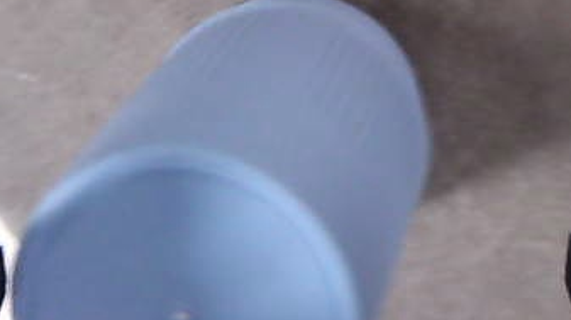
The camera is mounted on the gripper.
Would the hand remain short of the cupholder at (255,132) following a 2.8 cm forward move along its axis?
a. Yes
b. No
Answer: b. No
